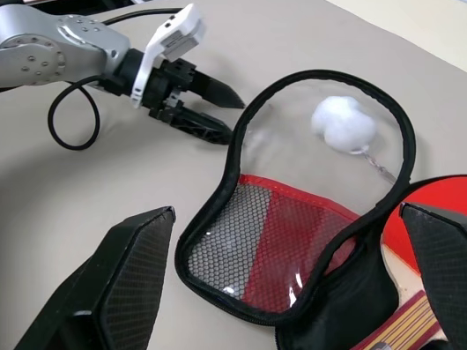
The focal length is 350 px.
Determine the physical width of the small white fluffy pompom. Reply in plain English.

6.7 centimeters

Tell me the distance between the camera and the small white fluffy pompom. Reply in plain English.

It's 36.6 centimeters away.

